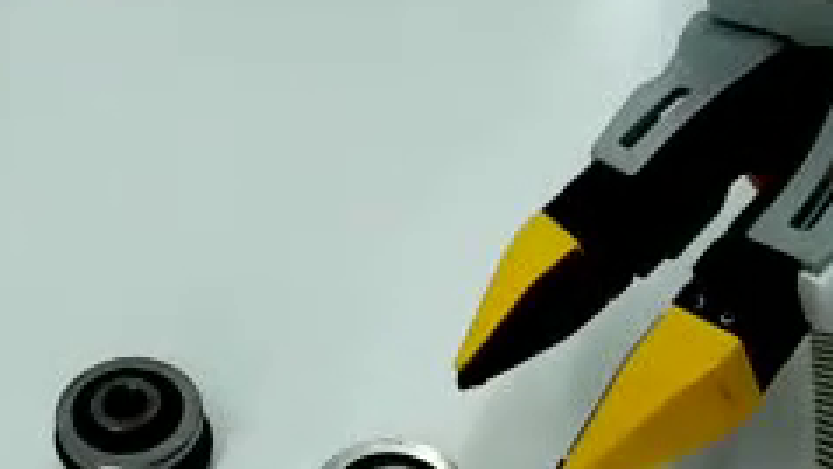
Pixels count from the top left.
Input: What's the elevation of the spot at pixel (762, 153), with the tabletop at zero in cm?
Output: Approx. 8.8 centimetres
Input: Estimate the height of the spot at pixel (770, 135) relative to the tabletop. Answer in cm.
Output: Approx. 9.4 centimetres
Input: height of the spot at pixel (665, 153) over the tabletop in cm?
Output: Approx. 8.8 centimetres
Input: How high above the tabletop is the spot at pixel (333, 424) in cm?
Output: Approx. 0.0 centimetres
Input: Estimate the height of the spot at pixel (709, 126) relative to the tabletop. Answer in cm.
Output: Approx. 9.5 centimetres
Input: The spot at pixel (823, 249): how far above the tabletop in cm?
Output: Approx. 9.5 centimetres
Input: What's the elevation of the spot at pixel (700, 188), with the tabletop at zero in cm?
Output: Approx. 7.7 centimetres
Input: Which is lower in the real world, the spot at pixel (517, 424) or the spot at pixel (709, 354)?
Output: The spot at pixel (517, 424)
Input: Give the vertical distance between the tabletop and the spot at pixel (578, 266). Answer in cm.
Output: Approx. 6.3 centimetres
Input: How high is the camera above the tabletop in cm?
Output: Approx. 17.3 centimetres
